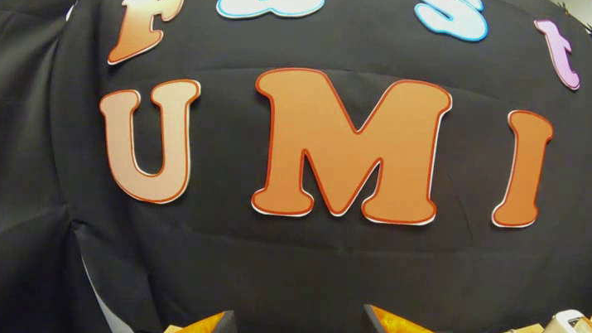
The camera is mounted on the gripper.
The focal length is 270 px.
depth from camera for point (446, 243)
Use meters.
0.50m.
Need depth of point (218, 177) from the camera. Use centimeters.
54cm.
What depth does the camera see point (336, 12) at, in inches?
19in.
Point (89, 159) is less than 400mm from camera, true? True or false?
False.
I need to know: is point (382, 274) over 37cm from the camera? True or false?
True.
